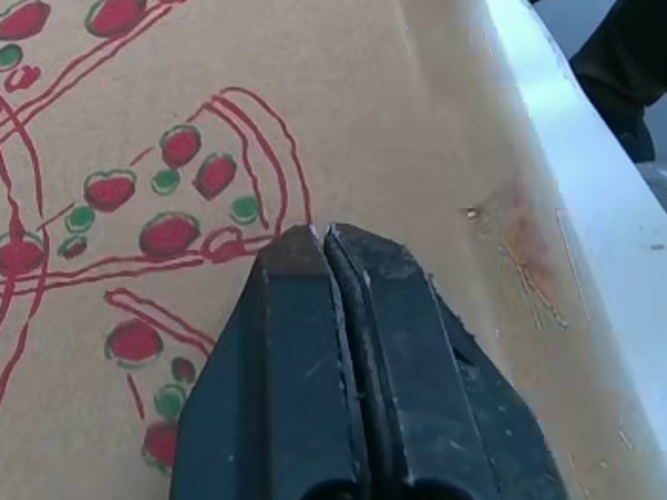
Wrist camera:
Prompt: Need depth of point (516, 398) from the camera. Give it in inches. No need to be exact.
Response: 3 inches

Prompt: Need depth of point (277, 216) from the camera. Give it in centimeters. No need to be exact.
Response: 11 centimeters

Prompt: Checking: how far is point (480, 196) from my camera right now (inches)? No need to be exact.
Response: 4 inches

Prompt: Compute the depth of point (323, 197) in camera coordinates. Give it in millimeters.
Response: 110 millimeters

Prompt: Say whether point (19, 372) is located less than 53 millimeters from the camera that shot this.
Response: no

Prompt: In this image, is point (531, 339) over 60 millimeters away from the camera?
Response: yes

